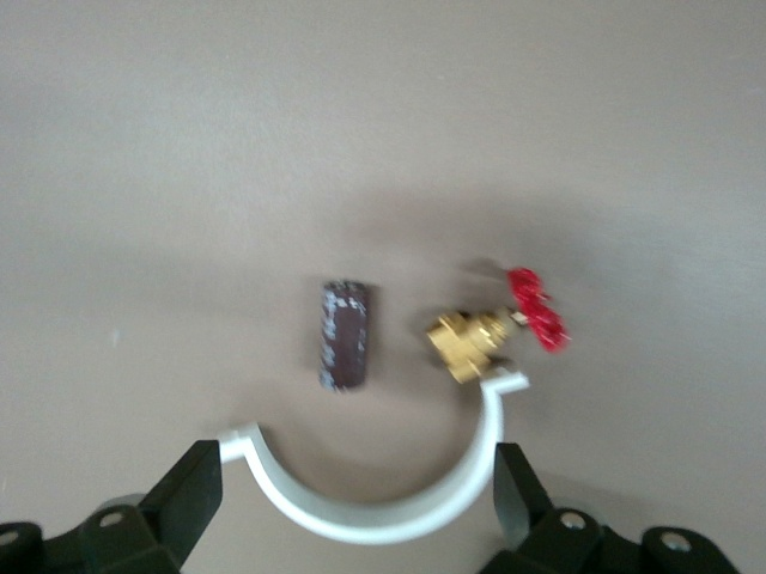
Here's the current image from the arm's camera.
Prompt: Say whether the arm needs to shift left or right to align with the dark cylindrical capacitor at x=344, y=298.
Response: Going by the photo, left.

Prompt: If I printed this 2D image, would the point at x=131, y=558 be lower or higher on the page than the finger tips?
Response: In the 2D image, the point at x=131, y=558 appears lower than the finger tips.

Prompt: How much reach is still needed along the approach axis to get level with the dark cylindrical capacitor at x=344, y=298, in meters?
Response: Close to 0.108 meters.

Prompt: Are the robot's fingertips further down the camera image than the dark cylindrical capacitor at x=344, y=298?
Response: Yes.

